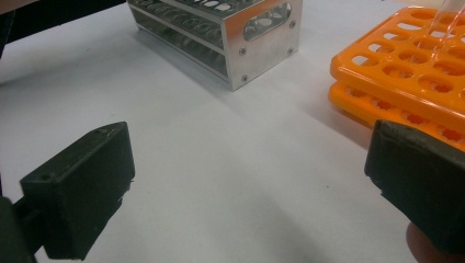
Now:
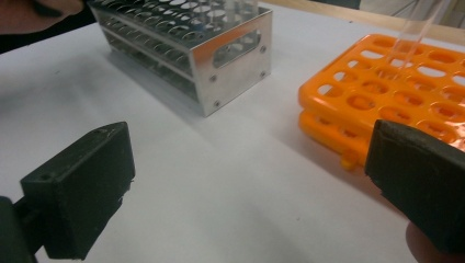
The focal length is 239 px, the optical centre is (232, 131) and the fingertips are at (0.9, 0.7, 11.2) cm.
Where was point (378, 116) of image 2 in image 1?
[418, 85]
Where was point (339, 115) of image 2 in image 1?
[373, 85]
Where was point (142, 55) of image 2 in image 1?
[169, 32]
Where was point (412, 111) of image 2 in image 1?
[454, 79]
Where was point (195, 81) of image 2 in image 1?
[225, 53]
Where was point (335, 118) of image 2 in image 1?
[369, 89]
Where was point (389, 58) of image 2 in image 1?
[429, 29]
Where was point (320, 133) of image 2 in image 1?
[352, 105]
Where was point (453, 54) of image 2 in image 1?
out of view
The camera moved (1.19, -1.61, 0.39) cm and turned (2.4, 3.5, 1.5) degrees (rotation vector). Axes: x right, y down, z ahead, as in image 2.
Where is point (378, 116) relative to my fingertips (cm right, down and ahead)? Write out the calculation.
Match in image 1: (418, 85)
Lens distortion: small
With the camera's turn undone = (418, 85) rotated by (-2.4, -3.5, -1.5) degrees = (393, 93)
Shift in y = 93 - 116 = -23 px
Pixels from centre = 93 - 131 = -38 px
Depth = (focal length · move down - pixels from centre · move ahead) / shift = (239 · (-1.61) - (-38) · 0.39) / (-23) = (-384.79 - (-14.82)) / (-23) = -369.97 / (-23) = 16.1 cm
Right of the camera ≈ 10.0 cm
Down from the camera ≈ -1.0 cm
From the fingertips = (right, down, depth) - fingertips = (10.0, -1.0, 16.1) - (0.9, 0.7, 11.2) = (9.1, -1.7, 4.9) cm
Would closing now pinch that exact spot? no
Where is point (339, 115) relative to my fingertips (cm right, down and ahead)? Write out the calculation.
Match in image 1: (373, 85)
Lens distortion: small
With the camera's turn undone = (373, 85) rotated by (-2.4, -3.5, -1.5) degrees = (352, 93)
Shift in y = 93 - 115 = -22 px
Pixels from centre = 93 - 131 = -38 px
Depth = (focal length · move down - pixels from centre · move ahead) / shift = (239 · (-1.61) - (-38) · 0.39) / (-22) = (-384.79 - (-14.82)) / (-22) = -369.97 / (-22) = 16.8 cm
Right of the camera = (x - centre x) · depth / focal length = (339 - 232) · 16.8 / 239 = 7.5 cm
Down from the camera = (y - centre y) · depth / focal length = (115 - 131) · 16.8 / 239 = -1.1 cm
From the fingertips = (right, down, depth) - fingertips = (7.5, -1.1, 16.8) - (0.9, 0.7, 11.2) = (6.6, -1.8, 5.6) cm
Would closing now pinch that exact spot? no
